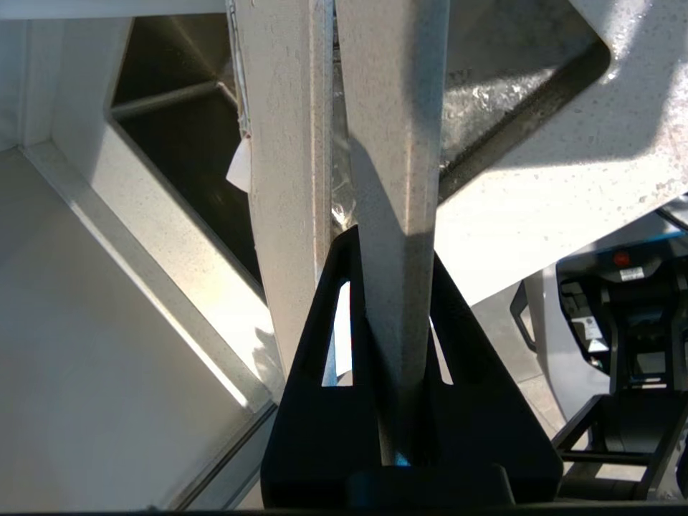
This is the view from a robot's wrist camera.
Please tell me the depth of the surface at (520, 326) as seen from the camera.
About 1198 millimetres

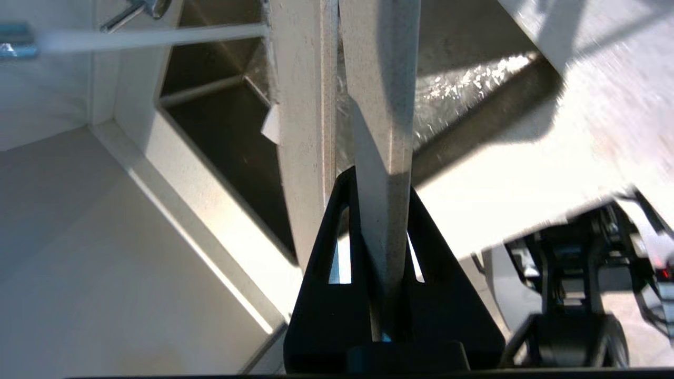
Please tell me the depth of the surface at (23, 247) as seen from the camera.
About 555 millimetres

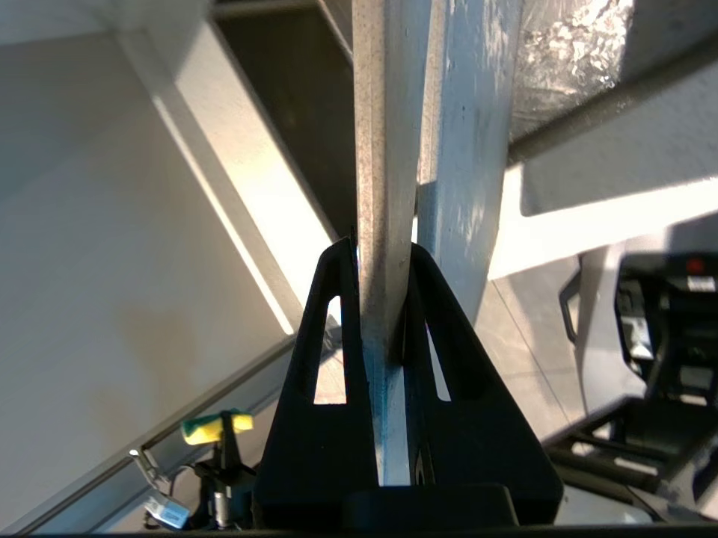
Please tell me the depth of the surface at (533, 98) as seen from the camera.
About 643 millimetres

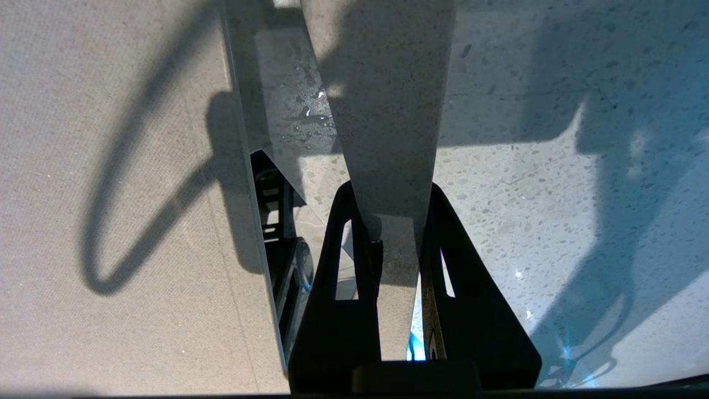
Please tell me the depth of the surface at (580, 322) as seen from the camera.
About 282 millimetres

